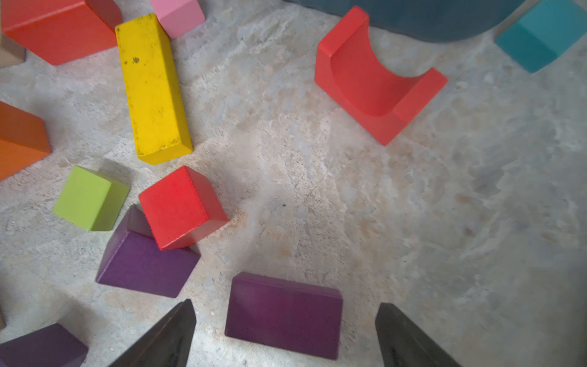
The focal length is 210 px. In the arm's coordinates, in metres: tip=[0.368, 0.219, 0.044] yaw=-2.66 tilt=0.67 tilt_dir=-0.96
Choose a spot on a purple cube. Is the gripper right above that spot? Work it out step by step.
Purple cube: at (282, 314)
Going straight down, the gripper lands at: (288, 304)
Error right in the picture ≈ -0.003 m
Error up in the picture ≈ -0.005 m
Picture right, in the arm's axes = (cos(yaw), sin(yaw)) = (cos(-2.66), sin(-2.66)) = (-0.886, -0.463)
Picture up, in the arm's axes = (-sin(yaw), cos(yaw)) = (0.463, -0.886)
Move = error right × picture right + error up × picture up = -0.003 × (-0.886, -0.463) + (-0.005) × (0.463, -0.886) = (0.000, 0.006) m
Target = tip + move = (0.368, 0.219) + (0.000, 0.006) = (0.368, 0.225) m
Length of the move = √(0.000² + 0.006²) = 0.006 m
Lined up (within 0.02 m)? 0.006 < 0.02, so yes
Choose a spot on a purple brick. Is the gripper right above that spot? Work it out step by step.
Purple brick: at (49, 347)
Going straight down, the gripper lands at: (288, 304)
Error right in the picture ≈ -0.140 m
Error up in the picture ≈ -0.030 m
Picture right, in the arm's axes = (cos(yaw), sin(yaw)) = (cos(-2.66), sin(-2.66)) = (-0.886, -0.463)
Picture up, in the arm's axes = (-sin(yaw), cos(yaw)) = (0.463, -0.886)
Move = error right × picture right + error up × picture up = -0.140 × (-0.886, -0.463) + (-0.030) × (0.463, -0.886) = (0.110, 0.091) m
Target = tip + move = (0.368, 0.219) + (0.110, 0.091) = (0.478, 0.310) m
Length of the move = √(0.110² + 0.091²) = 0.143 m
Lined up (within 0.02 m)? 0.143 ≥ 0.02, so no
